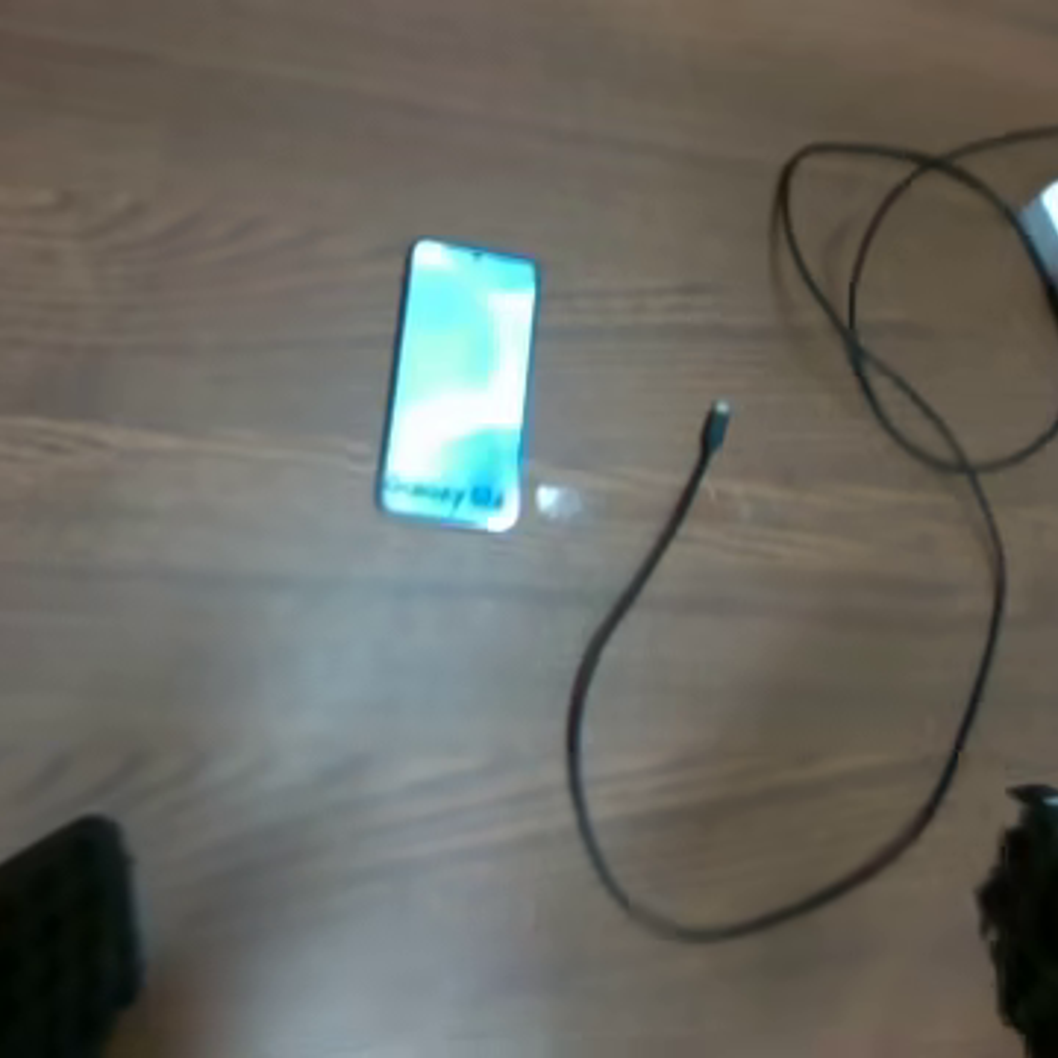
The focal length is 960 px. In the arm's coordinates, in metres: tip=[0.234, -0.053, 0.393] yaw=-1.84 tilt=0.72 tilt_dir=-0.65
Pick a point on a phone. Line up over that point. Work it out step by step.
Phone: pixel (462, 383)
Going straight down, the gripper lands at: (279, 755)
Error right in the image ≈ 0.084 m
Error up in the image ≈ 0.200 m
Image right, in the arm's axes = (cos(yaw), sin(yaw)) = (cos(-1.84), sin(-1.84)) = (-0.266, -0.964)
Image up, in the arm's axes = (-sin(yaw), cos(yaw)) = (0.964, -0.266)
Move = error right · image right + error up · image up = 0.084 · (-0.266, -0.964) + 0.200 · (0.964, -0.266) = (0.170, -0.134) m
New position = tip + move = (0.234, -0.053) + (0.170, -0.134) = (0.404, -0.187) m
Distance to move = √(0.170² + (-0.134)²) = 0.216 m
Lined up already (within 0.02 m)? 0.216 ≥ 0.02, so no
